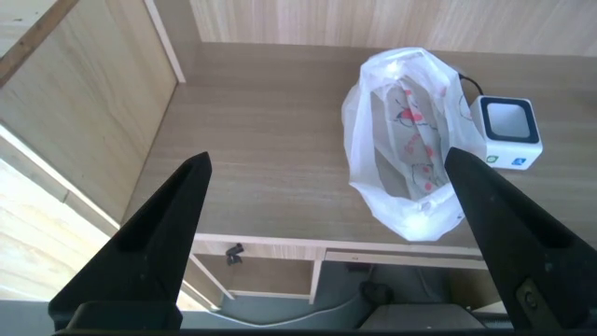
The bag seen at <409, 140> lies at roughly 53.8 centimetres from the camera.
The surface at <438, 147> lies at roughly 52.0 centimetres from the camera.
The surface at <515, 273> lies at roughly 8.7 centimetres from the camera.
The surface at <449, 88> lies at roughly 52.5 centimetres from the camera.
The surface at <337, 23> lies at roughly 63.9 centimetres from the camera.
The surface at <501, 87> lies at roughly 62.4 centimetres from the camera.
